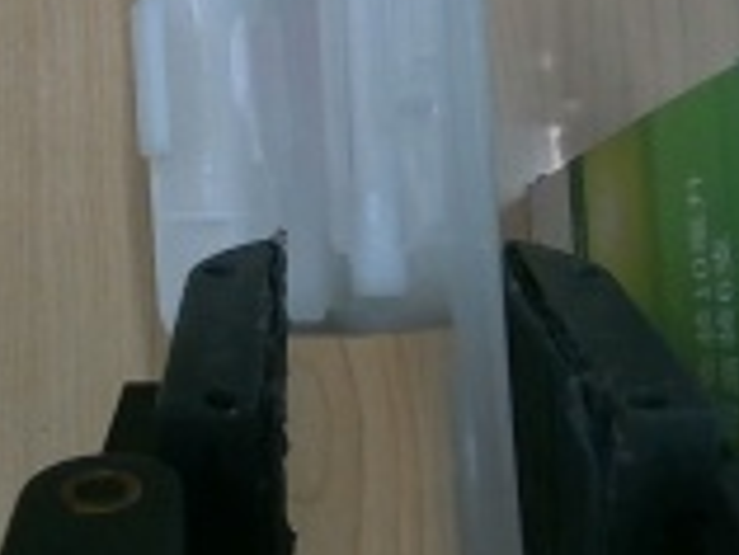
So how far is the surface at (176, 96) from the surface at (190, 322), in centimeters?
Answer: about 9.1 centimeters
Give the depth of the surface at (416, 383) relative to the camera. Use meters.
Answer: about 0.179 meters
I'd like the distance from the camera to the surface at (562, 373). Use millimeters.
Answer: about 85 millimeters
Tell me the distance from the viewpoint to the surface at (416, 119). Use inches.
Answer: about 3.6 inches
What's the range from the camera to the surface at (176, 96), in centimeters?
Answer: about 17.3 centimeters
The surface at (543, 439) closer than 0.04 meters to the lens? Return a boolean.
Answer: false
